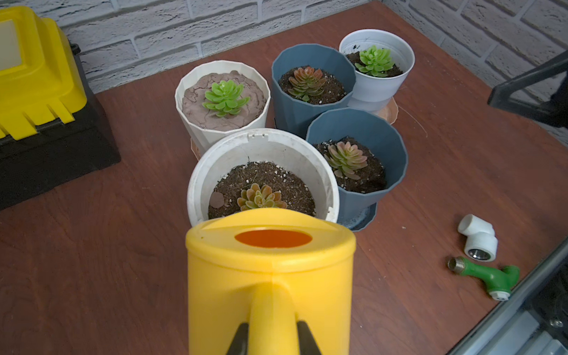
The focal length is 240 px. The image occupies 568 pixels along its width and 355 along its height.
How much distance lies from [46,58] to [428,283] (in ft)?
1.962

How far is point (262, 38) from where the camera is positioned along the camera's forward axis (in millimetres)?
634

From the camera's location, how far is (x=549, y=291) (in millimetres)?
374

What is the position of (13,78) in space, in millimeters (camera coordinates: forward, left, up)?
(264, 308, 106)

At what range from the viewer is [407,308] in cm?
34.7

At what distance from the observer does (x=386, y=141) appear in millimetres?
357

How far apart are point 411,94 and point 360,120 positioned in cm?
28.8

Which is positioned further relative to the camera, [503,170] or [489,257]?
[503,170]

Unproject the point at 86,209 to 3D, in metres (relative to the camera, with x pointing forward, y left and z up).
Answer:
(0.371, 0.325, -0.050)

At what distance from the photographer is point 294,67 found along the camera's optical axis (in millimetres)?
440

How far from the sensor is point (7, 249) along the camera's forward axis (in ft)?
1.081

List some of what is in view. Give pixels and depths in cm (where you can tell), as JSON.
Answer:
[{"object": "wide white round plastic pot", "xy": [197, 182], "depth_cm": 26.5}, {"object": "yellow plastic watering can", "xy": [271, 288]}]

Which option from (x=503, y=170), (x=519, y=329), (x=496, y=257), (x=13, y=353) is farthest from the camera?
(x=503, y=170)

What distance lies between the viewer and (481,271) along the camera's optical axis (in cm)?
36.7

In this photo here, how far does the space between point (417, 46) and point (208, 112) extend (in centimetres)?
59.1

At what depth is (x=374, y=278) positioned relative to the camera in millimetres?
363

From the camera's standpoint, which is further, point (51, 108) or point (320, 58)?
point (320, 58)

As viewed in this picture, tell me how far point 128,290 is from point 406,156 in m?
0.423
